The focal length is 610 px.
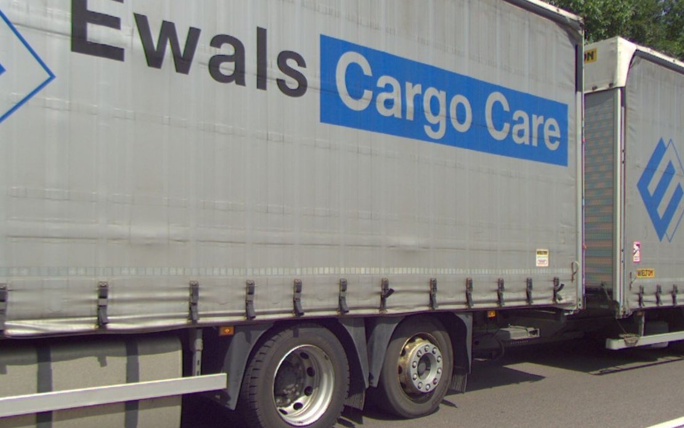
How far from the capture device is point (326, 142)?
15.4ft

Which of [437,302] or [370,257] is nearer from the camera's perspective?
[370,257]

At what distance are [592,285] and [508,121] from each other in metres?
2.26

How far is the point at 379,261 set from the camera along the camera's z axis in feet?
16.7

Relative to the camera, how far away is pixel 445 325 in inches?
225

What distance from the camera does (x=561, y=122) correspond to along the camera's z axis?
6.70 metres

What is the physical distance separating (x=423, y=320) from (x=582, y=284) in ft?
8.65

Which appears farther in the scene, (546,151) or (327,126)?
(546,151)

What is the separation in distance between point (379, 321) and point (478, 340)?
51.5 inches

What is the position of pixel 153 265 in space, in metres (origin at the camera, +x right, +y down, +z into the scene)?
(-1.23, 0.32, 3.82)

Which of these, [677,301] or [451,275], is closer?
[451,275]

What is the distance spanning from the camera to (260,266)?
4.46 m

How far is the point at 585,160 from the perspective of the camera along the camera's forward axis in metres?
7.30

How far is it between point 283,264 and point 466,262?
6.74 ft

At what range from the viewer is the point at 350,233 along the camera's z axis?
4909 millimetres

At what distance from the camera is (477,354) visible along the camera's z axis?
611 centimetres

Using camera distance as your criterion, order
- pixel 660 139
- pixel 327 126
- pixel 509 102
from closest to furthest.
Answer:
pixel 327 126 → pixel 509 102 → pixel 660 139

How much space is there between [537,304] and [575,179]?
59.1 inches

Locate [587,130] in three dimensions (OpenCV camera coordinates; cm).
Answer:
(277, -90, 730)

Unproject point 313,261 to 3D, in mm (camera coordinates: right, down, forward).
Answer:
(-227, 355, 4659)

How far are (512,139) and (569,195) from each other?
1.13m

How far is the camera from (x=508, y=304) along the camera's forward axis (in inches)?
257

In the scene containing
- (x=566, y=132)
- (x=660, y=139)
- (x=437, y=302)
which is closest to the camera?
(x=437, y=302)
